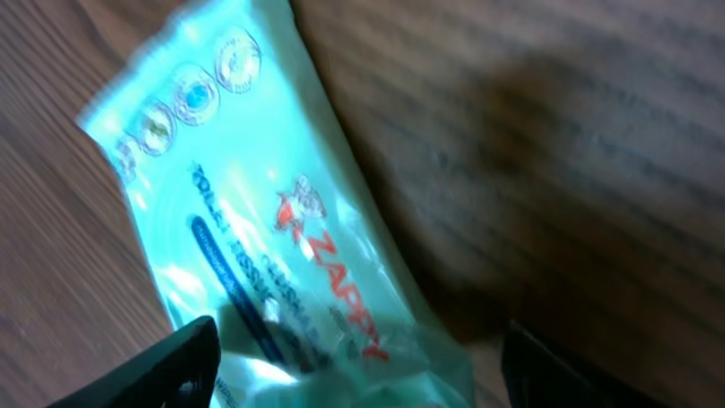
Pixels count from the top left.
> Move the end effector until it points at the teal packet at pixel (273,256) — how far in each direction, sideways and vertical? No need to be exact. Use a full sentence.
To center the teal packet at pixel (273,256) on the tool axis, the gripper moves 2 cm left and 2 cm up.
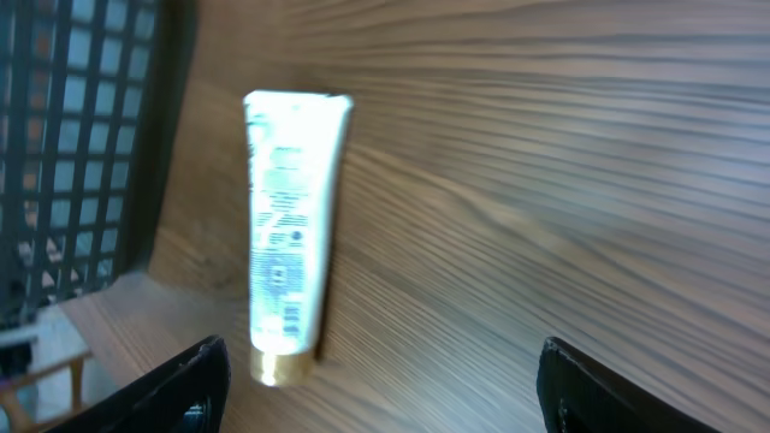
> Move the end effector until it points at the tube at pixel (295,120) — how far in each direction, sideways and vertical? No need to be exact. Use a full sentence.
To center the tube at pixel (295,120) on the tool axis, the gripper moves 6 cm left and 1 cm up.
